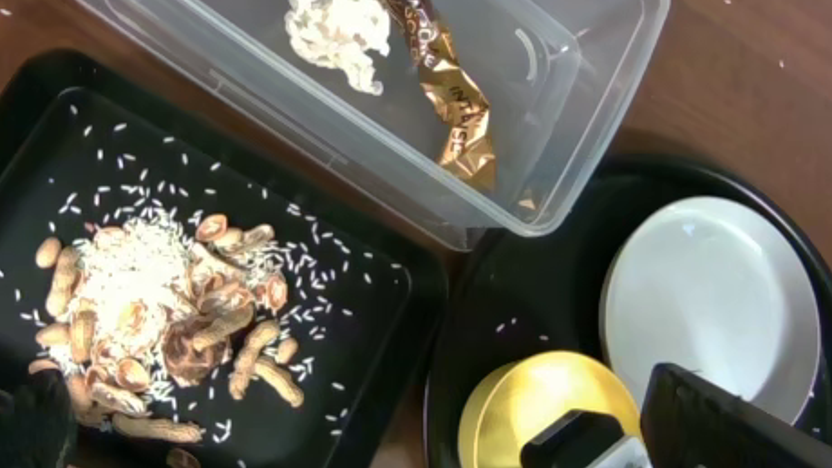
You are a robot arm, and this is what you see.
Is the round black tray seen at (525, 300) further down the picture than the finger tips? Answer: No.
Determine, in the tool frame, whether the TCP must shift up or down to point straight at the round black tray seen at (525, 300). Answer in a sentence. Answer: It's down in the gripper's frame.
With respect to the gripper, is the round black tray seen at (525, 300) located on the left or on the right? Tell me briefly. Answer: My answer: right.
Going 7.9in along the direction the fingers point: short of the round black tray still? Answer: yes
